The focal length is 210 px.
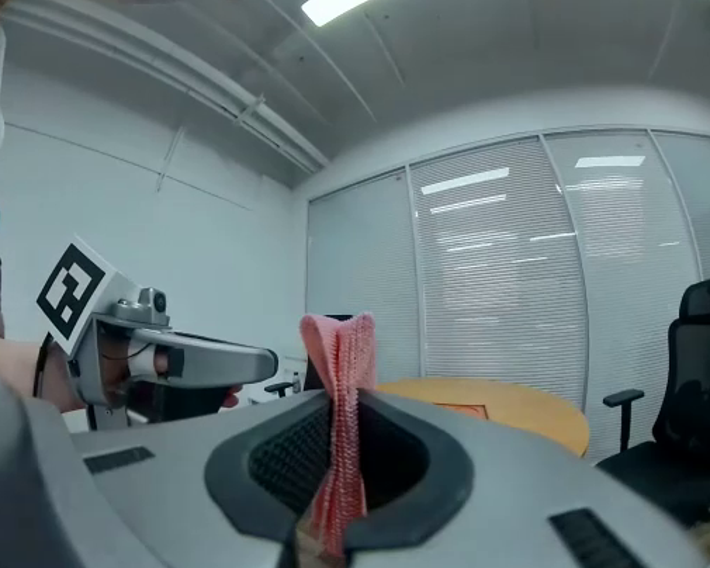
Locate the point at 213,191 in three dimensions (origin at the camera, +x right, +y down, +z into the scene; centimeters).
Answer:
(-126.0, -82.7, 160.0)

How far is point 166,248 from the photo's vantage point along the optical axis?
4.082 feet

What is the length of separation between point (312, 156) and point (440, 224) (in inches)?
63.49

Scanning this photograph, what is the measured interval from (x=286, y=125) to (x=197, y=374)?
2.322 metres

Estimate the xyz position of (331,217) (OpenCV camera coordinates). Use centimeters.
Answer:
(-24.3, -68.5, 211.5)

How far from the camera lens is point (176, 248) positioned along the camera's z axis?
1307 millimetres

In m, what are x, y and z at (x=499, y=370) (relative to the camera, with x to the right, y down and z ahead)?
(0.961, 0.568, 1.193)

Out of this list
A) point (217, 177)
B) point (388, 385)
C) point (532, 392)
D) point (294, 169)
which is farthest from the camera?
point (294, 169)

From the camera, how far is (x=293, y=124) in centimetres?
231.0

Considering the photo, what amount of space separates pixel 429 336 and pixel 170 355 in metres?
1.551

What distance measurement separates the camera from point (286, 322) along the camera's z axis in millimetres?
2085

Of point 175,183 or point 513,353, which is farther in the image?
point 175,183

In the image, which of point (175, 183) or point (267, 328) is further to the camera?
point (267, 328)

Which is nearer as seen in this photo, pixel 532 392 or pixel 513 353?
pixel 532 392

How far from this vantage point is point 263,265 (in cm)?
197.8

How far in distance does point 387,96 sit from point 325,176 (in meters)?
1.237

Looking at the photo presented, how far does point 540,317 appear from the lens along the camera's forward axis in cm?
111.7

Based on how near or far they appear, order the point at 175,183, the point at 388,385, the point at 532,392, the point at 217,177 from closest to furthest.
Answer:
the point at 532,392 → the point at 388,385 → the point at 175,183 → the point at 217,177

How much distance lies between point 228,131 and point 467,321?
2.830 m

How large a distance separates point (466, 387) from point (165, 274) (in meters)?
2.073

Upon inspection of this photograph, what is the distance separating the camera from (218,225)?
1625 millimetres

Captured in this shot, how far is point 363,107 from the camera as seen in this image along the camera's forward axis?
2.163 metres

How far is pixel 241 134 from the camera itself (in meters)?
1.891
